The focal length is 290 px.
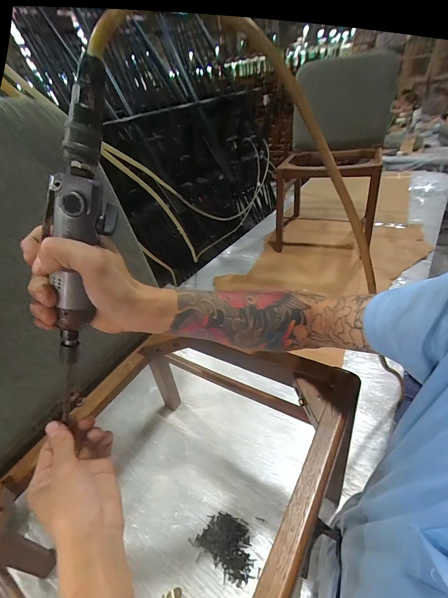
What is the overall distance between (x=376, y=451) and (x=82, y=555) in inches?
27.50

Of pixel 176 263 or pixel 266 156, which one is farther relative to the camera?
pixel 266 156

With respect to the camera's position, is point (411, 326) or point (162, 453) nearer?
point (411, 326)

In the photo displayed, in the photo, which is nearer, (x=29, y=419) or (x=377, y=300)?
(x=377, y=300)

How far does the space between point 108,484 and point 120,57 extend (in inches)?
71.91

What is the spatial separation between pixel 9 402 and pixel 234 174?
2.446 metres

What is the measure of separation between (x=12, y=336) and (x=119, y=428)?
1.935 feet

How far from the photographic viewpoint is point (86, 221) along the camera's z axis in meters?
0.242

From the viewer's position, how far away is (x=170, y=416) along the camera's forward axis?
32.46 inches

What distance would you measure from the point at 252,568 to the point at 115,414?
0.527 metres

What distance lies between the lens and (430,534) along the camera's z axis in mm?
207

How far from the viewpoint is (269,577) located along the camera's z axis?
0.844 ft

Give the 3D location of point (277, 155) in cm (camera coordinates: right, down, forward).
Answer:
(49.1, -130.8, 262.1)

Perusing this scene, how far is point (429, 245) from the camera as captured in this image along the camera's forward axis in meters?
1.398

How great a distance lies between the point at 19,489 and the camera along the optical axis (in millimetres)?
378

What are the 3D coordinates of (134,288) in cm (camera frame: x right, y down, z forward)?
(-8.6, -1.0, 27.5)

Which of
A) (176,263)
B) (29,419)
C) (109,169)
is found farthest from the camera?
(176,263)

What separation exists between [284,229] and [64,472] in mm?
1654

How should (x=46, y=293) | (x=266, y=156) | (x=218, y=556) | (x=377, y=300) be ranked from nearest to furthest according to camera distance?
(x=46, y=293) → (x=377, y=300) → (x=218, y=556) → (x=266, y=156)

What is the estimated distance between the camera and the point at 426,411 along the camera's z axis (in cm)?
26.6

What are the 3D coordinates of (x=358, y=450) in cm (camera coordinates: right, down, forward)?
(33.2, 37.2, 70.6)

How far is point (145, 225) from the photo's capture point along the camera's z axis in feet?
5.545

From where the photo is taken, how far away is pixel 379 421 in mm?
753
